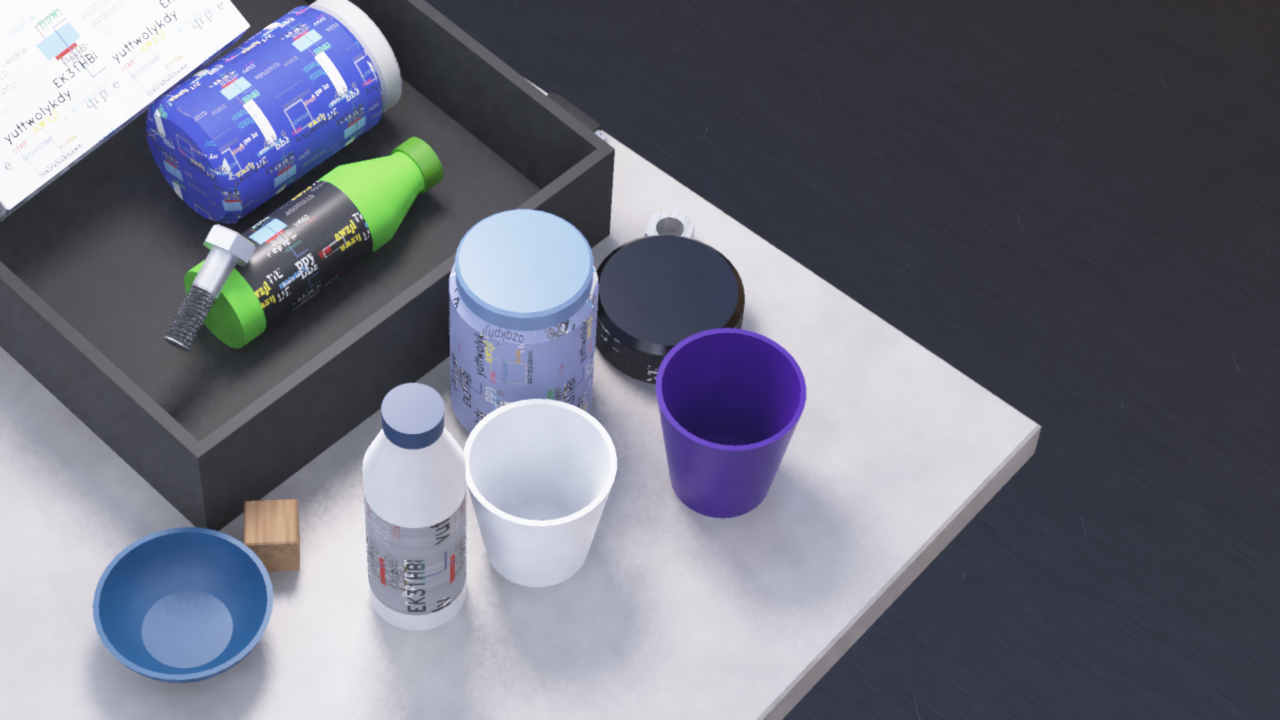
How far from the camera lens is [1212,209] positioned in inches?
115.35

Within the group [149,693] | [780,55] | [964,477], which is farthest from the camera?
[780,55]

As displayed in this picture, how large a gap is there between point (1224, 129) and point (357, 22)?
1.561 meters

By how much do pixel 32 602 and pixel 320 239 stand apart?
0.829ft

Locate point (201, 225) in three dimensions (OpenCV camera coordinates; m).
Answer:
(-0.249, -0.076, 1.641)

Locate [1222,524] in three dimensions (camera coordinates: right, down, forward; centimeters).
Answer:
(54.5, 15.4, 270.0)

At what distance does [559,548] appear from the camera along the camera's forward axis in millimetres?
1473

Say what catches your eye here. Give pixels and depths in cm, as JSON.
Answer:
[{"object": "cup", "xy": [731, 409], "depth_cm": 155.6}, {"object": "can", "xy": [662, 300], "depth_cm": 158.5}]

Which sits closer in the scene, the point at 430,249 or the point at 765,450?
the point at 765,450

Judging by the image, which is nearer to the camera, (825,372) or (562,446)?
(562,446)

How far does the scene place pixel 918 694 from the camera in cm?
257.5

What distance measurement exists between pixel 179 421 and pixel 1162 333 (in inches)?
58.39

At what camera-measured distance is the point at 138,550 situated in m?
1.481

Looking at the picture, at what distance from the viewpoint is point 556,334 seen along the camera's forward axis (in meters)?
1.482

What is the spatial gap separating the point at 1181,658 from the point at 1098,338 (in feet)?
1.191

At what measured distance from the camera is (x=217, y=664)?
4.809 ft

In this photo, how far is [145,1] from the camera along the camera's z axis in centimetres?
160.1

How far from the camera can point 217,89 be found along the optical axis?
1.596 meters
